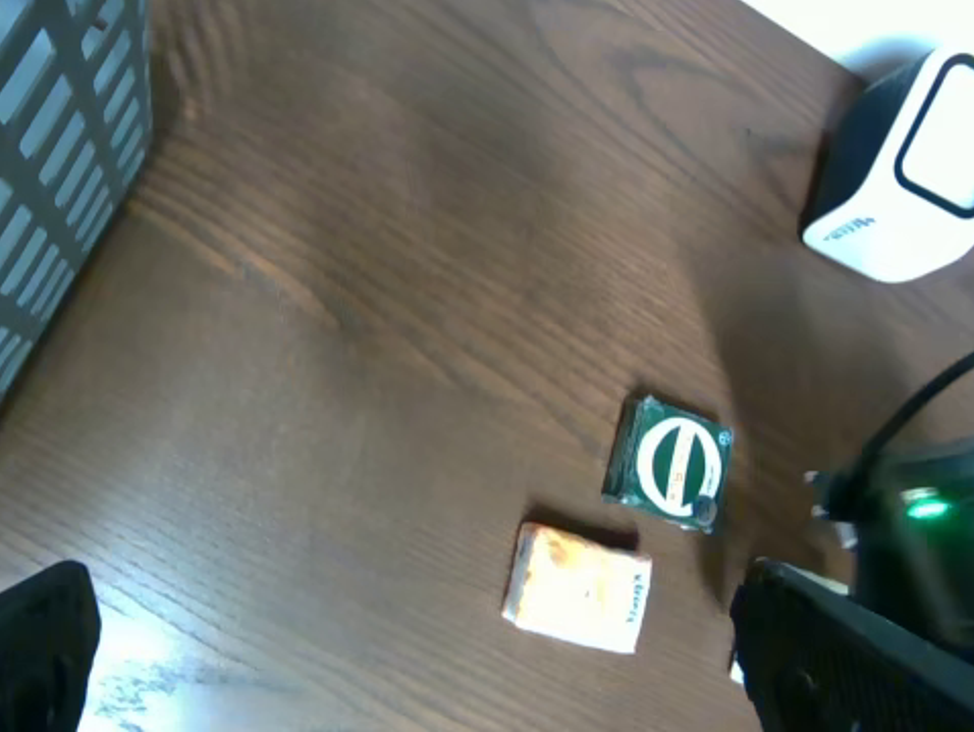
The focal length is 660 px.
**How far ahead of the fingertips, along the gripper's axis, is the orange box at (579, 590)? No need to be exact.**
19 centimeters

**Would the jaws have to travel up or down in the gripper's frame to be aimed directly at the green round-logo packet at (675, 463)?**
down

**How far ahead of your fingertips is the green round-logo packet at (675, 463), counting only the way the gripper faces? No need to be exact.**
25 centimeters

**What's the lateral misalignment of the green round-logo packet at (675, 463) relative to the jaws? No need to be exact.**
right 15 centimeters

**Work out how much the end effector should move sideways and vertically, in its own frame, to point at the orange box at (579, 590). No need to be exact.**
right 9 centimeters, then down 19 centimeters

